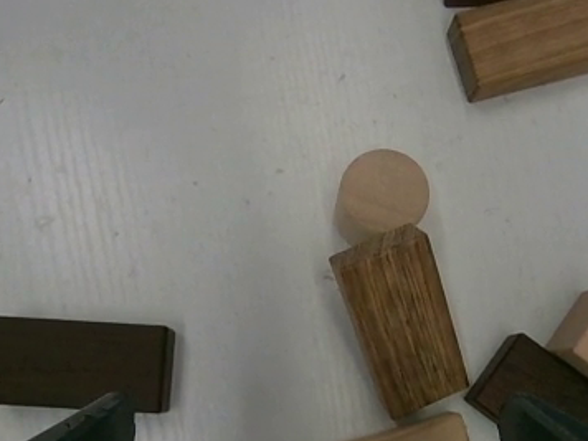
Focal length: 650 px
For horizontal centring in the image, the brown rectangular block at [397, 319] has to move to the left.
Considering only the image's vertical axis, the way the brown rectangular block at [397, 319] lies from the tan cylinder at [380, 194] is down.
